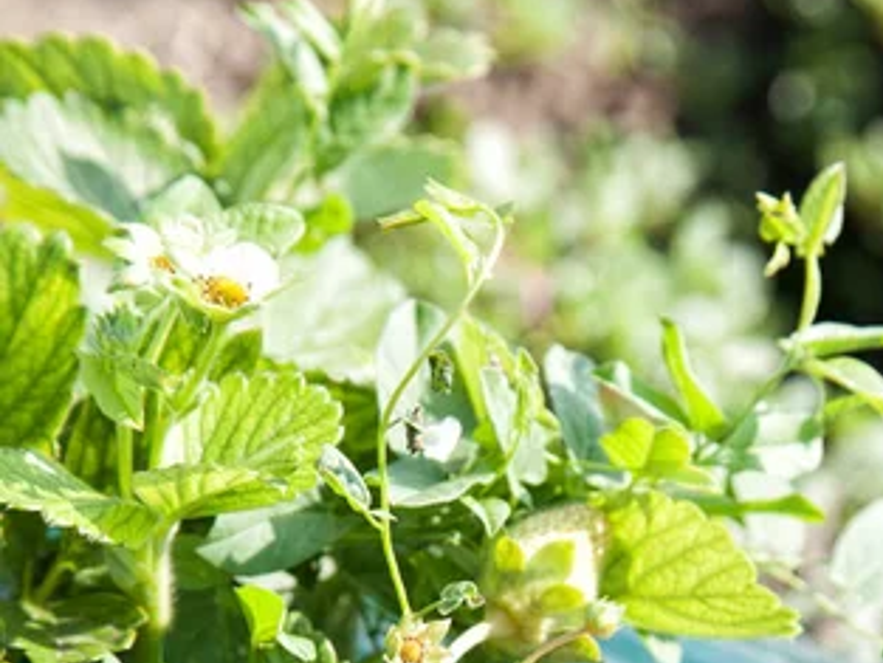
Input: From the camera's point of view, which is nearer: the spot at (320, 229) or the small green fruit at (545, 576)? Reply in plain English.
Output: The small green fruit at (545, 576) is nearer.
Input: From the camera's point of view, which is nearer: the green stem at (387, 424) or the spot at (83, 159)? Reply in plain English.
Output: The green stem at (387, 424) is nearer.
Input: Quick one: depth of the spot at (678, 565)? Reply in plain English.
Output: 49.2 centimetres, roughly.
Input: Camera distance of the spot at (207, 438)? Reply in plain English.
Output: 47.6 centimetres from the camera.
